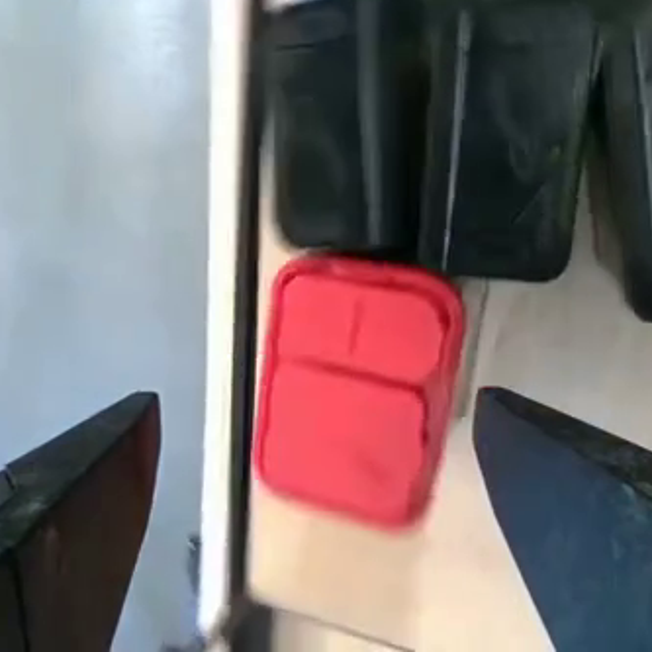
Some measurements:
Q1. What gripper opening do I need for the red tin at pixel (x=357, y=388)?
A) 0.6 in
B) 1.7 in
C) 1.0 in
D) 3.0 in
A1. B)

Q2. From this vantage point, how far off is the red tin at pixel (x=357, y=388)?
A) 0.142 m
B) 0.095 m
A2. A)

